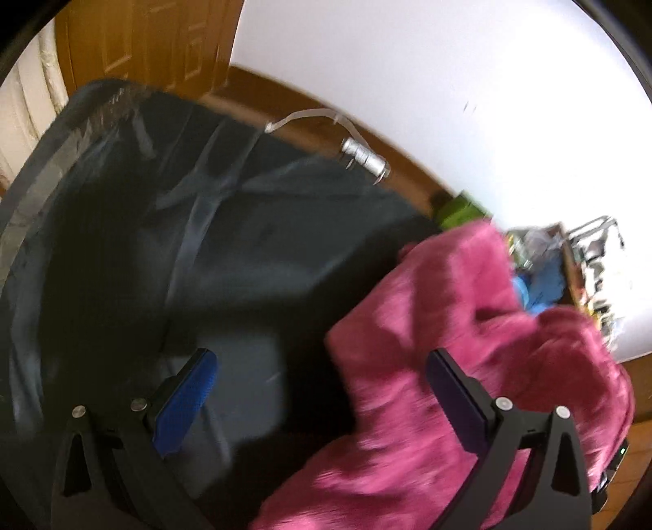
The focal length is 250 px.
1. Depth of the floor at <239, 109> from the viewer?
around 1.113 m
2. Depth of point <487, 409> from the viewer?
around 0.063 m
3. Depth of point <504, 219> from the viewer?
around 1.299 m
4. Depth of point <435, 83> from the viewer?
around 0.803 m
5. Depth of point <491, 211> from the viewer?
around 1.300 m
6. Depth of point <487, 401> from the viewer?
around 0.067 m
